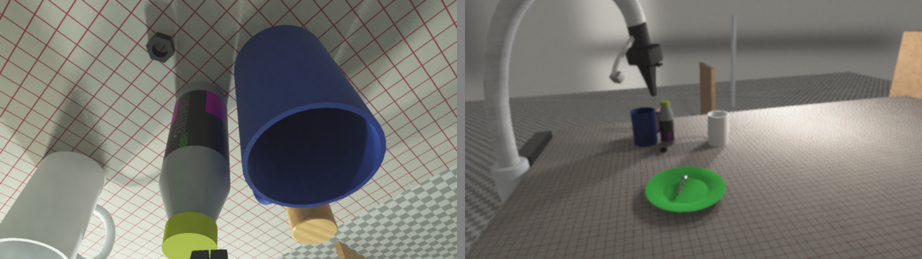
How far into the scene is the spot at pixel (46, 244), counting from the camera in cm? Just the number.
23.5

Depth reading at the spot at pixel (366, 8) in cm? Just the number.
23.0

What's the 3D distance the spot at pixel (408, 96) to the bottle seen at (195, 170) in cm? Just the number.
21.8

Which object lies further away from the lens, the bottle seen at (195, 170) or the cylinder seen at (312, 223)?
cylinder

From the camera's point of view, which is nearer: the spot at pixel (143, 145) or the nut seen at (155, 53)?
nut seen at (155, 53)

distance from the nut seen at (155, 53) to the spot at pixel (46, 244) in cm? Just the number.
17.3

Let me know the depth of the mug seen at (305, 139). Give it in cm. Just the number.
23.9

What's the range from the camera to the spot at pixel (212, 49) in cm? Just the number.
24.6

